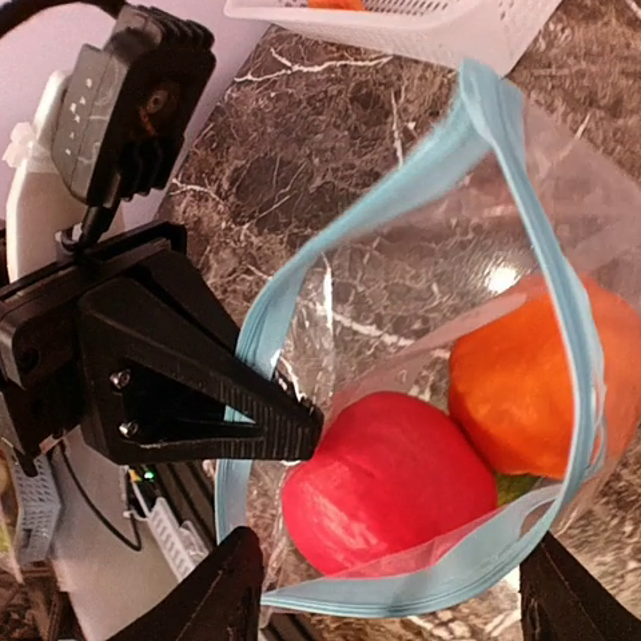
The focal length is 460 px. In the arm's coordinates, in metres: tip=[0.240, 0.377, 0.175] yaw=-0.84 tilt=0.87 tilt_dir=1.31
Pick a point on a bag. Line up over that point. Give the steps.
Bag: at (442, 294)
Going straight down, the gripper lands at: (488, 514)
Gap right in the picture: about -0.068 m
Gap up in the picture: about 0.116 m
Picture right, in the arm's axes = (cos(yaw), sin(yaw)) = (cos(-0.84), sin(-0.84)) = (0.667, -0.745)
Picture up, in the arm's axes = (-sin(yaw), cos(yaw)) = (0.745, 0.667)
Move = gap right * picture right + gap up * picture up = -0.068 * (0.667, -0.745) + 0.116 * (0.745, 0.667) = (0.041, 0.128) m
Goal = tip + move = (0.240, 0.377) + (0.041, 0.128) = (0.281, 0.505) m
Distance to move = sqrt(0.041^2 + 0.128^2) = 0.134 m
Lined up already (within 0.02 m)? 0.134 >= 0.02, so no
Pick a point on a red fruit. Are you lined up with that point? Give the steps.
Red fruit: at (394, 477)
Going straight down, the gripper lands at: (488, 514)
Gap right in the picture: about -0.022 m
Gap up in the picture: about 0.014 m
Picture right, in the arm's axes = (cos(yaw), sin(yaw)) = (cos(-0.84), sin(-0.84)) = (0.667, -0.745)
Picture up, in the arm's axes = (-sin(yaw), cos(yaw)) = (0.745, 0.667)
Move = gap right * picture right + gap up * picture up = -0.022 * (0.667, -0.745) + 0.014 * (0.745, 0.667) = (-0.004, 0.026) m
Goal = tip + move = (0.240, 0.377) + (-0.004, 0.026) = (0.236, 0.403) m
Distance to move = sqrt((-0.004)^2 + 0.026^2) = 0.026 m
Lined up (within 0.02 m)? 0.026 >= 0.02, so no
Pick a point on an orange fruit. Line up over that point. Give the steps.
Orange fruit: at (510, 383)
Going straight down, the gripper lands at: (488, 514)
Gap right in the picture: about 0.009 m
Gap up in the picture: about 0.043 m
Picture right, in the arm's axes = (cos(yaw), sin(yaw)) = (cos(-0.84), sin(-0.84)) = (0.667, -0.745)
Picture up, in the arm's axes = (-sin(yaw), cos(yaw)) = (0.745, 0.667)
Move = gap right * picture right + gap up * picture up = 0.009 * (0.667, -0.745) + 0.043 * (0.745, 0.667) = (0.038, 0.022) m
Goal = tip + move = (0.240, 0.377) + (0.038, 0.022) = (0.278, 0.399) m
Distance to move = sqrt(0.038^2 + 0.022^2) = 0.044 m
Lined up already (within 0.02 m)? 0.044 >= 0.02, so no
